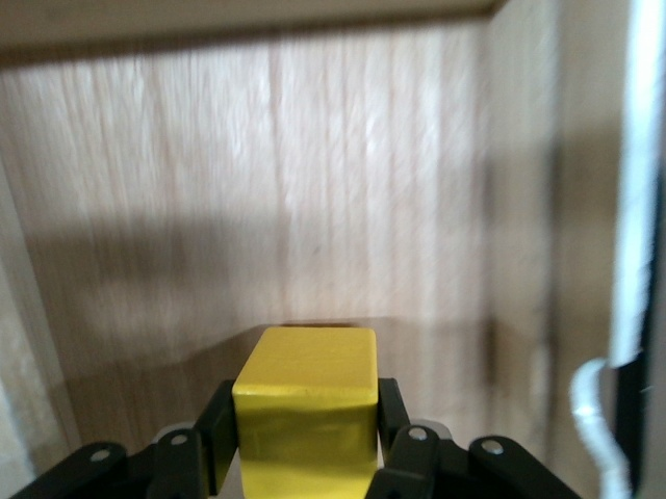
Calculate the distance from the yellow block seen at <308, 406> to the drawer floor seen at <260, 186>.
=> ~9.3 cm.
Calculate the distance from the spot at pixel <239, 178> to the spot at pixel <221, 474>.
=> ~11.3 cm.
Calculate the distance from the spot at pixel <59, 452> to the spot at pixel <500, 146>.
=> ~23.5 cm.
Calculate the distance from the spot at pixel <165, 68> to the spot at pixel <281, 273>.
=> ~9.8 cm.
Which is nearer in depth, the yellow block seen at <308, 406> or the drawer floor seen at <260, 186>?
=> The yellow block.
